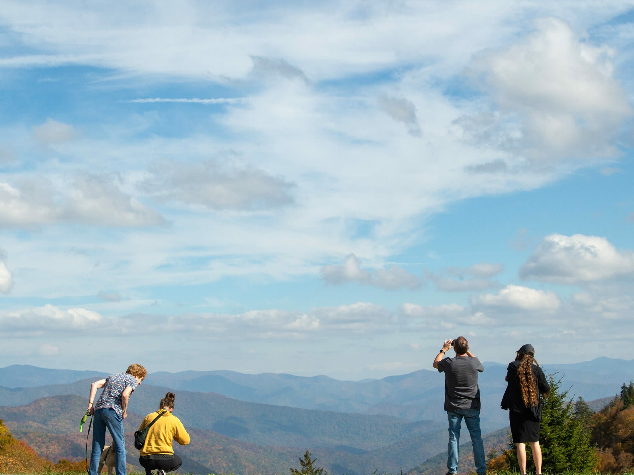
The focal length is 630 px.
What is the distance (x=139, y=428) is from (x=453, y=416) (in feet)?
17.5

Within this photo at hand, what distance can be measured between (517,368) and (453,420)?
60.8 inches

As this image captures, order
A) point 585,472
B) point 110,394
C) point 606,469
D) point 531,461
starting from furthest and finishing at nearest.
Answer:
point 606,469, point 531,461, point 585,472, point 110,394

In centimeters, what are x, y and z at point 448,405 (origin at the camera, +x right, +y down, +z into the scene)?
(227, 290, 1094)

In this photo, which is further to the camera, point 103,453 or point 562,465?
point 562,465

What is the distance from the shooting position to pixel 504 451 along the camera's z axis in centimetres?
2131

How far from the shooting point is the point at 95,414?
989 centimetres

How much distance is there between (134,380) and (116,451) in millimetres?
1173

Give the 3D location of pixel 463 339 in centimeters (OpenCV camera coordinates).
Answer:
(250, 175, 1084)

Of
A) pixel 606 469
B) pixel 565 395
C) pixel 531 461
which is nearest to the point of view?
pixel 531 461

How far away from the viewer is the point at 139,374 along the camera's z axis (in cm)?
1008

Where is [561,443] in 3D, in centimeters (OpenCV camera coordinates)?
(1053, 891, 2749)

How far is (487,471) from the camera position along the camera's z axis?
1397 centimetres

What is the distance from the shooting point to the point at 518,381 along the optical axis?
10.2 metres

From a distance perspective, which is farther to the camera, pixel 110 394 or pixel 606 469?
pixel 606 469

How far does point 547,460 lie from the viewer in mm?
25989

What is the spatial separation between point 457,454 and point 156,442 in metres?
5.12

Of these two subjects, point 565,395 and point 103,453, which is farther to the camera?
point 565,395

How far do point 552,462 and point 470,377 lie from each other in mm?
17809

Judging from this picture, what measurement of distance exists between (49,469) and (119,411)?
4.08m

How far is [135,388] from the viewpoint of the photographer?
9.94m

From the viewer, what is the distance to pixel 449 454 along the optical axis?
1103cm

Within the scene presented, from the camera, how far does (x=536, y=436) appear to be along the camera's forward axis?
33.3ft
